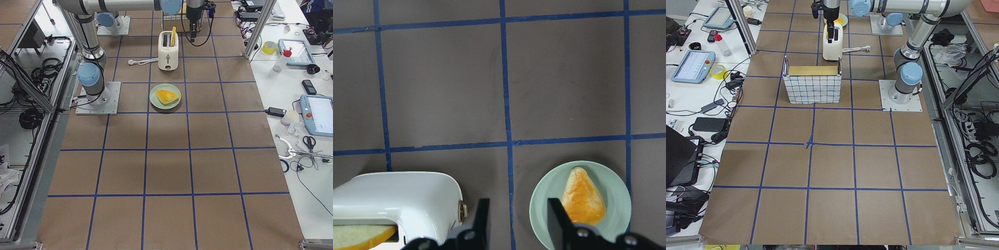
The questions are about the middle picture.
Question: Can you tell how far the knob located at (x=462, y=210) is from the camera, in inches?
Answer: Approximately 17.5 inches

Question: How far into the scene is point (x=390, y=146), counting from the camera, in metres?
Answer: Approximately 0.483 metres

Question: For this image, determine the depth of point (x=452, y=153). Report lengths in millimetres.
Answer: Approximately 484 millimetres

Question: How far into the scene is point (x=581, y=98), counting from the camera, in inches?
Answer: Approximately 18.7 inches

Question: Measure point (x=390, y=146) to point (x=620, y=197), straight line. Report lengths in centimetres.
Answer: Approximately 46.9 centimetres

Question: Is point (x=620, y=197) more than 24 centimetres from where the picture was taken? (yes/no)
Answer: Yes

